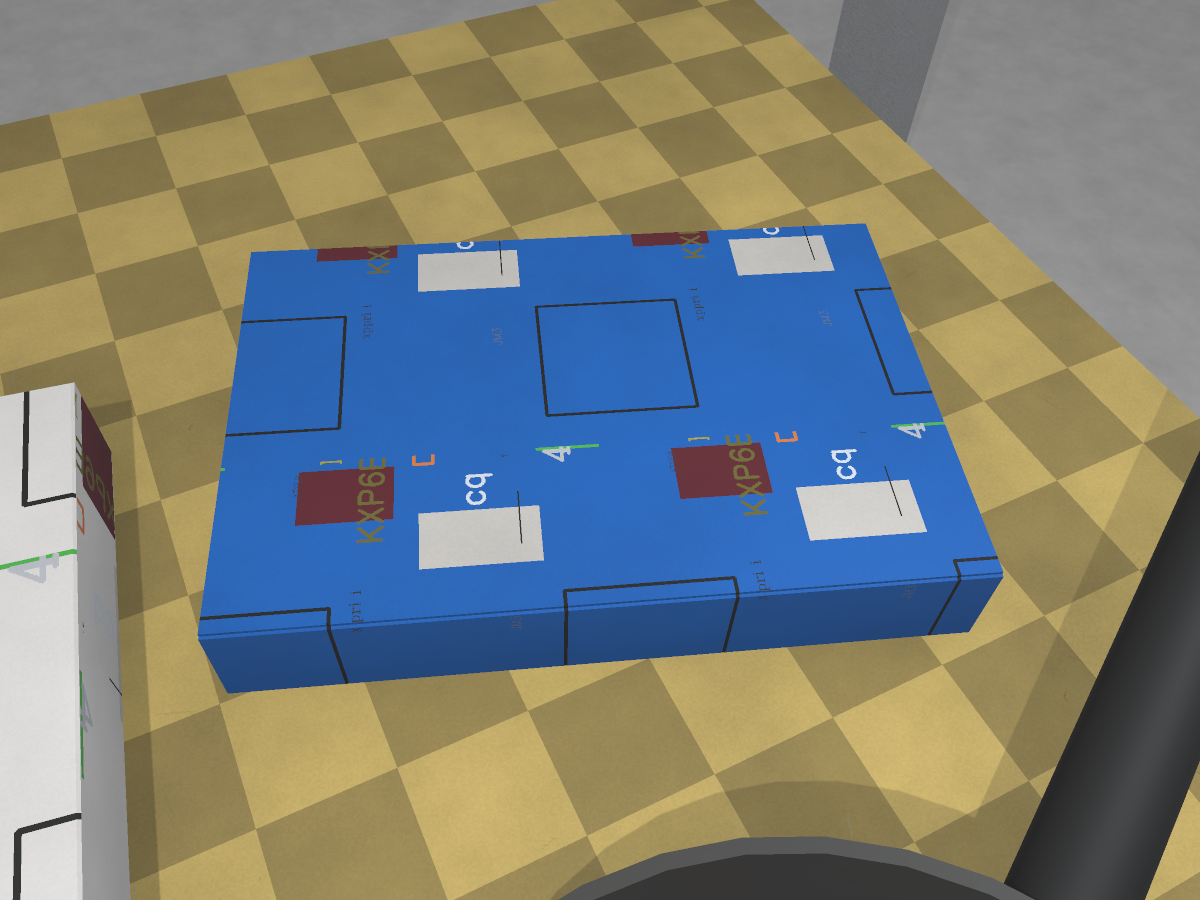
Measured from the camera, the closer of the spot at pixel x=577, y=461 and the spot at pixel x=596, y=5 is the spot at pixel x=577, y=461.
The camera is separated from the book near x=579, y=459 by 31.9 cm.
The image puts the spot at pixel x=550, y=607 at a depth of 28.8 cm.
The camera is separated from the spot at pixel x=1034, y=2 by 205.2 cm.
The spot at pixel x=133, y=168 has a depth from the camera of 44.9 cm.
